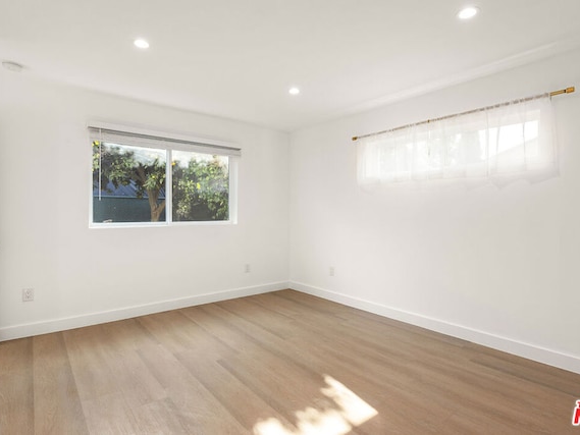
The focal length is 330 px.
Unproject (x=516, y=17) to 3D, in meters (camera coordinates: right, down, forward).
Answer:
(1.43, -1.27, 2.08)

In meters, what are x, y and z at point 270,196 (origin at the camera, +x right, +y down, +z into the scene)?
(-0.28, -0.31, 4.90)

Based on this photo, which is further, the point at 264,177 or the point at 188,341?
the point at 264,177

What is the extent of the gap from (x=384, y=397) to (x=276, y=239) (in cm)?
307

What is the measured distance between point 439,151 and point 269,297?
280 cm

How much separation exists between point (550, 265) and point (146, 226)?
12.8 feet

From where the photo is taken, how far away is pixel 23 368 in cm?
250

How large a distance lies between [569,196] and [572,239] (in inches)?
13.0

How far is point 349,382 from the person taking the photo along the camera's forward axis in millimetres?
2313

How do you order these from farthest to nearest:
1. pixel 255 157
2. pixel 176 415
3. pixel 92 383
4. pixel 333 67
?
pixel 255 157 → pixel 333 67 → pixel 92 383 → pixel 176 415

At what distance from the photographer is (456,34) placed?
228cm

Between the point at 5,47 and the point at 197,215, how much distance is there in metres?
2.36

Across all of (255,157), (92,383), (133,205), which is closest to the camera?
(92,383)

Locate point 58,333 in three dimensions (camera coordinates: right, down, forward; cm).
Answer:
(-221, 111, 321)

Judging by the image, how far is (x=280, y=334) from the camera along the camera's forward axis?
3.21 meters

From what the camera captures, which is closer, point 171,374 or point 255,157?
point 171,374

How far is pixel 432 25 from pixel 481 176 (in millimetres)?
1386

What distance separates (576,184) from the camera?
7.98ft

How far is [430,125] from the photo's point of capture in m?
3.28

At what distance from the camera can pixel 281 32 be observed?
7.50 ft

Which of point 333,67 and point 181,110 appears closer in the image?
point 333,67

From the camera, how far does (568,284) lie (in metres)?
2.47

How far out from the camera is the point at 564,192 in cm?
249
